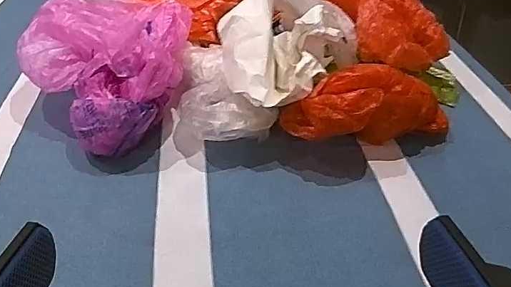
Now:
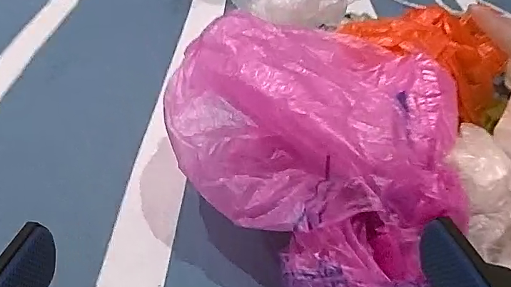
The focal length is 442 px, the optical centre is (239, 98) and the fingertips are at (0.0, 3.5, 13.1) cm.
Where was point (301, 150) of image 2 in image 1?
[81, 51]
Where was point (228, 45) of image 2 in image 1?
[51, 9]
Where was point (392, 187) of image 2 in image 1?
[120, 54]
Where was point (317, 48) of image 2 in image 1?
[105, 5]
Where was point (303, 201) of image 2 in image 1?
[78, 73]
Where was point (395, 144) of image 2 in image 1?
[132, 39]
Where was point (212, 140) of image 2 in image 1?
[38, 55]
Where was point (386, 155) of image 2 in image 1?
[119, 41]
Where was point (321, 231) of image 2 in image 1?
[85, 84]
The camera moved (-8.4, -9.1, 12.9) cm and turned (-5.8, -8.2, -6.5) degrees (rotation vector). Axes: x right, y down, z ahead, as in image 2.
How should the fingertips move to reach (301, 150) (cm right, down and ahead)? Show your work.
In image 1: (81, 51)
Lens distortion: small
Corrected for the turn = (81, 51) rotated by (5.8, 8.2, 6.5) degrees = (156, -6)
Parallax in y = -6 - 150 = -156 px
Pixels from centre = -6 - 98 = -104 px
Depth = (focal length * move down - pixels from centre * move ahead) / parallax = (442 * (-9.1) - (-104) * 12.9) / (-156) = (-4022.2 - (-1341.6)) / (-156) = -2680.6 / (-156) = 17.2 cm
Right of the camera = (x - centre x) * depth / focal length = (301 - 239) * 17.2 / 442 = 2.4 cm
Down from the camera = (y - centre y) * depth / focal length = (150 - 98) * 17.2 / 442 = 2.0 cm
From the fingertips = (right, down, depth) - fingertips = (2.4, 2.0, 17.2) - (0.0, 3.5, 13.1) = (2.4, -1.5, 4.1) cm
Would closing now pinch that exact spot? no
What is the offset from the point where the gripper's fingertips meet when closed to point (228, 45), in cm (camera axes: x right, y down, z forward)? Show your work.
In image 1: (51, 9)
Lens distortion: too large to triangulate
Depth ≈ 19.2 cm
Right of the camera = (x - centre x) * depth / focal length = (228 - 239) * 19.2 / 442 = -0.5 cm
Down from the camera = (y - centre y) * depth / focal length = (45 - 98) * 19.2 / 442 = -2.3 cm
From the fingertips = (right, down, depth) - fingertips = (-0.5, -2.3, 19.2) - (0.0, 3.5, 13.1) = (-0.5, -5.8, 6.1) cm
Would closing now pinch that exact spot? no
